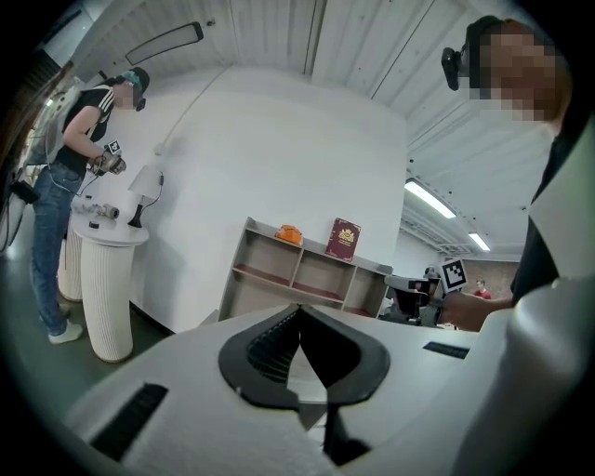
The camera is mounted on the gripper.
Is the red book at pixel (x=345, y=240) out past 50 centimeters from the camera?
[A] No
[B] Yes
[B] Yes
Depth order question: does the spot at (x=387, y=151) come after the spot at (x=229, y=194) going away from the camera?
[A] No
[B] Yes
[B] Yes
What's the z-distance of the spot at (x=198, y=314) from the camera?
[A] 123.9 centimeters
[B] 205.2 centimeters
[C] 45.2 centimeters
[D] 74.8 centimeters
[D] 74.8 centimeters
